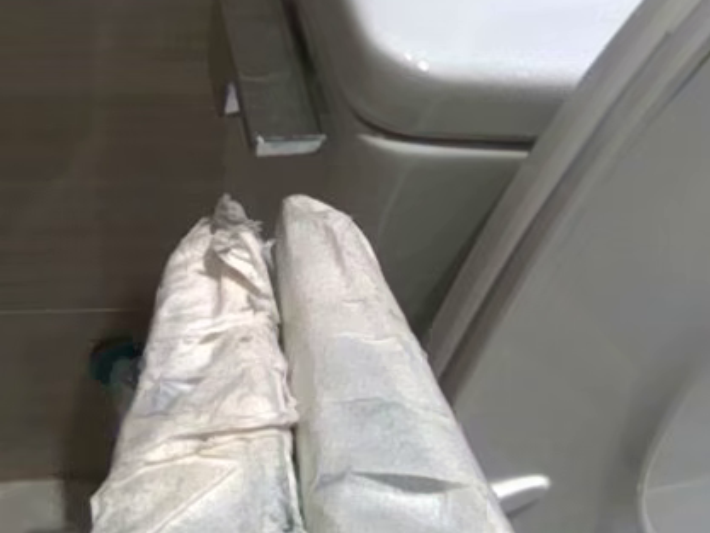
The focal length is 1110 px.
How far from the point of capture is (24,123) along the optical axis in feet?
2.239

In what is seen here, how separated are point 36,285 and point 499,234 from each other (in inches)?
21.31

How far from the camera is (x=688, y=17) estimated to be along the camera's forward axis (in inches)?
11.73

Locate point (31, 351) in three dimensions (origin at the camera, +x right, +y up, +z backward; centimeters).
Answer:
(-26.4, -7.0, -87.5)

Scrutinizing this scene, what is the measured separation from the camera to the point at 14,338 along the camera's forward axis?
85.3 centimetres

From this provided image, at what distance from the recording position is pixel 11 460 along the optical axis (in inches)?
39.36

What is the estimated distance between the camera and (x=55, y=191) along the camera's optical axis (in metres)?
0.736

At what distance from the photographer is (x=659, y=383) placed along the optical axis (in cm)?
37.9

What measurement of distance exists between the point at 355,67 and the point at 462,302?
0.081 metres

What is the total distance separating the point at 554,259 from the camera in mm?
339

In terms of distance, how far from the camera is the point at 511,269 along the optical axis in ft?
1.140

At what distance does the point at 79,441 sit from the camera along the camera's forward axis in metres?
1.005

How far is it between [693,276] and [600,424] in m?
0.068

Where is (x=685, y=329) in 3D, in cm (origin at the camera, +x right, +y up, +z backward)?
(10.0, -2.0, -36.3)

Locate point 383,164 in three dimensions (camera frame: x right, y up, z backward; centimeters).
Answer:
(0.8, 3.2, -35.9)

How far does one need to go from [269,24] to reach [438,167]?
0.089 metres

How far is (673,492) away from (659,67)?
226 mm
